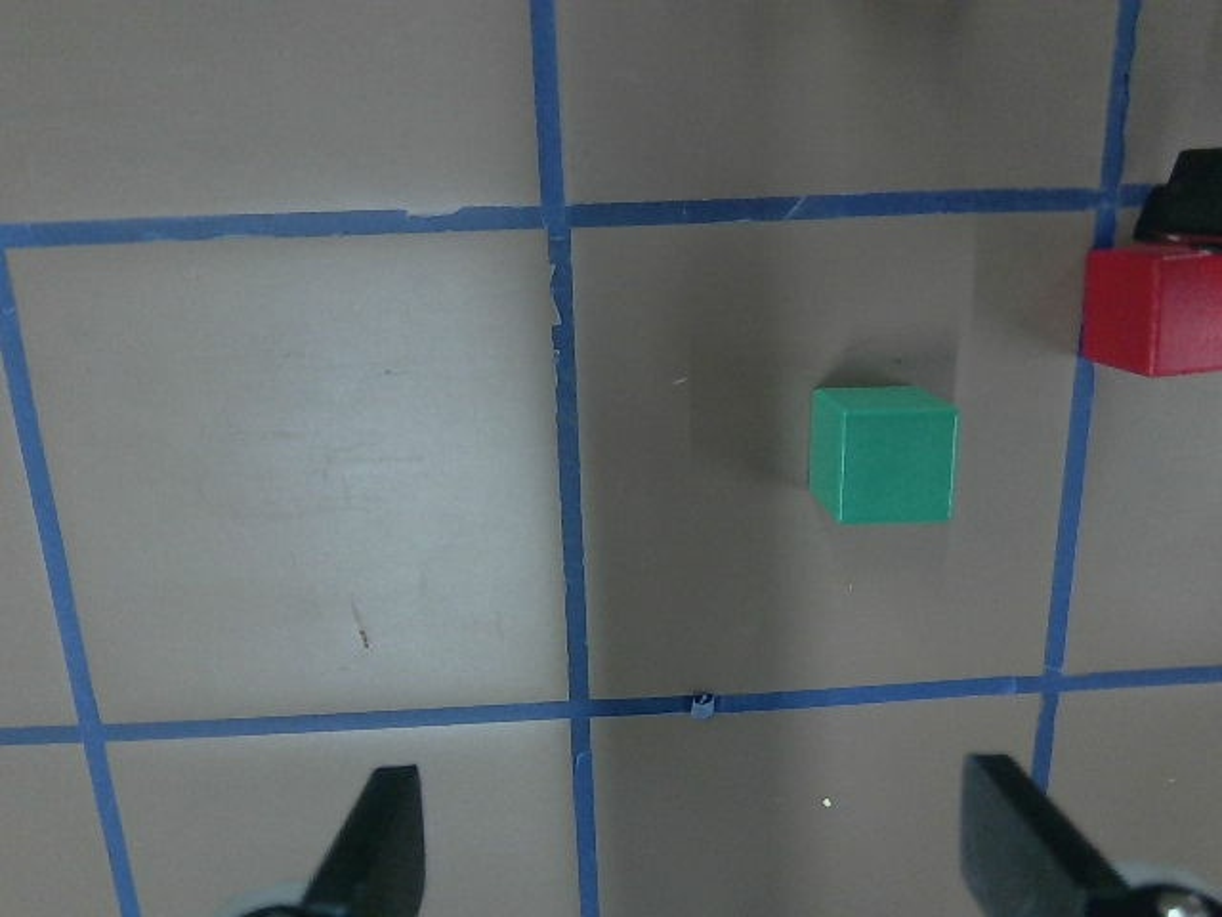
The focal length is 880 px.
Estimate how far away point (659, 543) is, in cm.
42.5
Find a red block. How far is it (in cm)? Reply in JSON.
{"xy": [1152, 316], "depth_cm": 35.6}
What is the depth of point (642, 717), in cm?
45.0
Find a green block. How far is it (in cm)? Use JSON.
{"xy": [884, 444], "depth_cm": 37.1}
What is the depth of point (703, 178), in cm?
38.0
